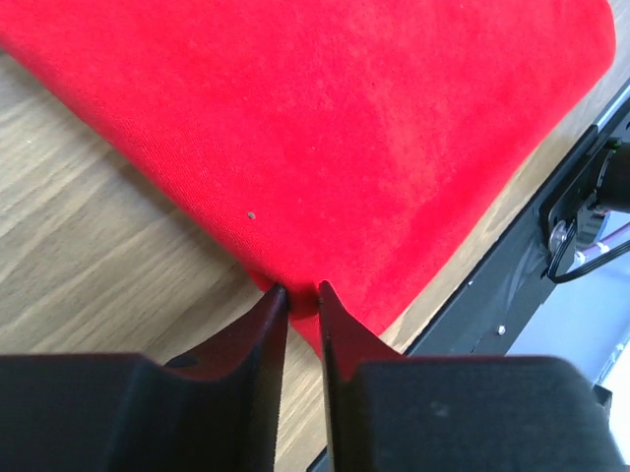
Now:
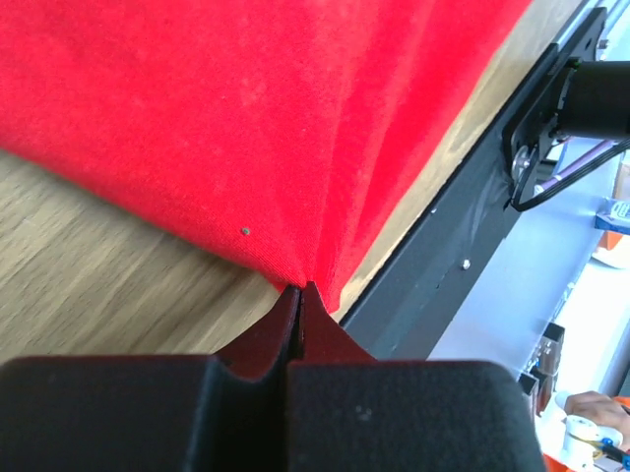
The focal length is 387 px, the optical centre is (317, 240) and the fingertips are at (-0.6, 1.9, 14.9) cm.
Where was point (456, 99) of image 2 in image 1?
[494, 186]
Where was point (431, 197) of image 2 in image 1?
[468, 271]
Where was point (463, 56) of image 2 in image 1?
[506, 150]
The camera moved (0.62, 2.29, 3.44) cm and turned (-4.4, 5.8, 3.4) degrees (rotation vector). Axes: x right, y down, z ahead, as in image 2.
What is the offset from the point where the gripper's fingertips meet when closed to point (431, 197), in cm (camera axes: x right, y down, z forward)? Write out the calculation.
Match in image 1: (468, 271)
Lens distortion: small
Corrected for the turn = (468, 271) rotated by (4.4, -5.8, -3.4) degrees = (425, 233)
Disparity in y = 233 - 197 = 36 px
Pixels from centre = 233 - 240 = -7 px
Depth = (focal length * move down - pixels from centre * move ahead) / disparity = (387 * 2.29 - (-7) * 3.44) / 36 = (886.23 - (-24.08)) / 36 = 910.31 / 36 = 25.3 cm
Right of the camera = (x - centre x) * depth / focal length = (431 - 317) * 25.3 / 387 = 7.5 cm
Down from the camera = (y - centre y) * depth / focal length = (197 - 240) * 25.3 / 387 = -2.8 cm
Offset = (right, down, depth) - fingertips = (7.5, -2.8, 25.3) - (-0.6, 1.9, 14.9) = (8.1, -4.7, 10.4) cm
Between the fingers? no
